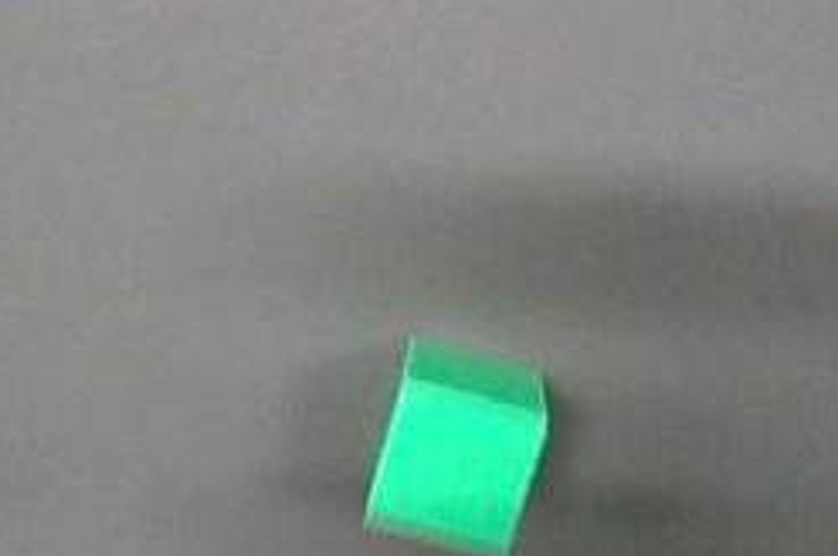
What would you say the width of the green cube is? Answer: 3.5 cm
